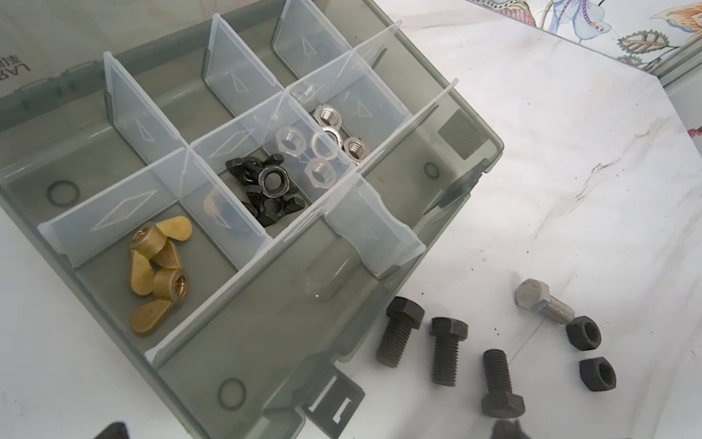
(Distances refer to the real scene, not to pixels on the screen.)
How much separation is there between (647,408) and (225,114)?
0.43 m

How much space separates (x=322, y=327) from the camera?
23.9cm

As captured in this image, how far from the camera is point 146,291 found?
0.620ft

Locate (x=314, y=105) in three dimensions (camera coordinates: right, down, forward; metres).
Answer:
(-0.031, -0.084, 0.297)

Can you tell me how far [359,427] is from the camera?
225 mm

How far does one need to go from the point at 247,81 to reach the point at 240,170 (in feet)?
0.18

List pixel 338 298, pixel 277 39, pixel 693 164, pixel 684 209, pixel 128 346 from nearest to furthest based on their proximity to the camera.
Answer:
pixel 128 346, pixel 338 298, pixel 277 39, pixel 684 209, pixel 693 164

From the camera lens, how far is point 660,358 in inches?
15.40

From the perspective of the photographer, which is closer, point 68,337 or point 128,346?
point 128,346

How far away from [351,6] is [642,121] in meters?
0.51

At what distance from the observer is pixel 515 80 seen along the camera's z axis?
48.8cm

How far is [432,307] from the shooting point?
289 mm

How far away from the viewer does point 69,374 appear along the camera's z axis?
166 mm

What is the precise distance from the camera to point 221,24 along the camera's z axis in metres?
0.23

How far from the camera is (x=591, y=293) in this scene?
0.38m

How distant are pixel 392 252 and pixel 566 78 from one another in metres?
0.45

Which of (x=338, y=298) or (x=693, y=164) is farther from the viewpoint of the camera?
(x=693, y=164)

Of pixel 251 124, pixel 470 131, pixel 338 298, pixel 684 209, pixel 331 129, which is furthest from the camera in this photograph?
pixel 684 209

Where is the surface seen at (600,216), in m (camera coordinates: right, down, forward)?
(0.272, -0.003, 0.448)

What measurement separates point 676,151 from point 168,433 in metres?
0.75

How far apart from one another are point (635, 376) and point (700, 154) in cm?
55.1

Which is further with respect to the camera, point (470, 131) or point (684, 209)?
point (684, 209)

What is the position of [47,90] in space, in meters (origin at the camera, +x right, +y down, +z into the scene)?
(-0.151, -0.060, 0.171)
